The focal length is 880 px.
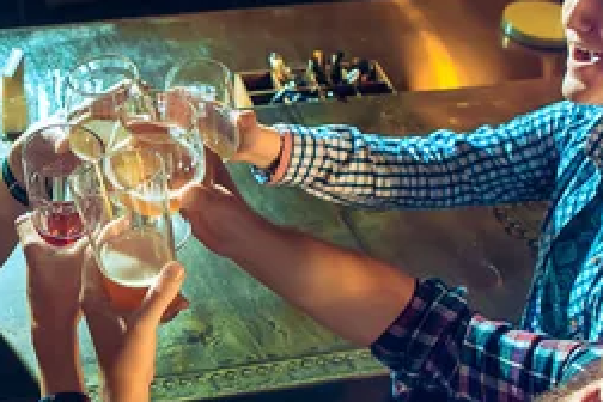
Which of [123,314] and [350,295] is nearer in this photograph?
[123,314]

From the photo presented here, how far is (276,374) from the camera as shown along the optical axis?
6.83 feet

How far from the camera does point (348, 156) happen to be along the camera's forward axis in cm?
232

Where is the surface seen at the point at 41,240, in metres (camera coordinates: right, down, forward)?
(-0.49, 0.07, 1.62)

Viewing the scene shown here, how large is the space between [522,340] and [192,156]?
782mm

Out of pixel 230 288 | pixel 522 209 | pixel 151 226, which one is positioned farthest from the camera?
pixel 522 209

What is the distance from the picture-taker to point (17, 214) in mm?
1957

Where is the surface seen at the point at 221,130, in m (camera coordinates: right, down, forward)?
(-0.21, -0.18, 2.28)

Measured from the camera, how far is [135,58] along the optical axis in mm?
3149

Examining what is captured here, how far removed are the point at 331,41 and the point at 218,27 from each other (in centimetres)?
43

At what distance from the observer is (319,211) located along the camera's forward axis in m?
2.51

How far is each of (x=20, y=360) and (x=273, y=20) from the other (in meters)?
1.97

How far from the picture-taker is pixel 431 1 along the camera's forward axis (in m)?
3.82

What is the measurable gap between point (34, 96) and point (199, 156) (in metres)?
1.17

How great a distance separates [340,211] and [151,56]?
1.08 m

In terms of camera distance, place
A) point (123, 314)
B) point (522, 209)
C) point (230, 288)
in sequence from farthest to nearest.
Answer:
point (522, 209), point (230, 288), point (123, 314)

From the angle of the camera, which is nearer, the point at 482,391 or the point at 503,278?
the point at 482,391

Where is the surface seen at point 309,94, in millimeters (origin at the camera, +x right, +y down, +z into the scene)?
(19, -365, 3155)

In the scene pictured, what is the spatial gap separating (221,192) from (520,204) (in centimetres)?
109

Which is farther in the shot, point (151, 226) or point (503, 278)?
point (503, 278)

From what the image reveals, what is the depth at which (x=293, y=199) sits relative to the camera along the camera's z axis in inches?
99.8

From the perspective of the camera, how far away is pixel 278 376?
6.81 feet

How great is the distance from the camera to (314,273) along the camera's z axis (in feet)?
6.23
